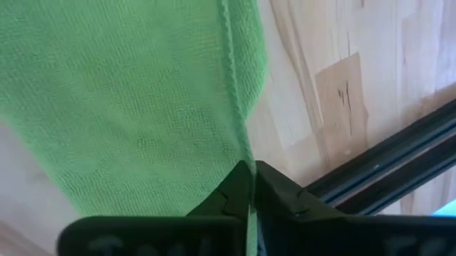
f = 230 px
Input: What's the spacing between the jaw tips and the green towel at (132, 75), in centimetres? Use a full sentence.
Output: The gap from the gripper tips to the green towel at (132, 75) is around 9.1 cm.
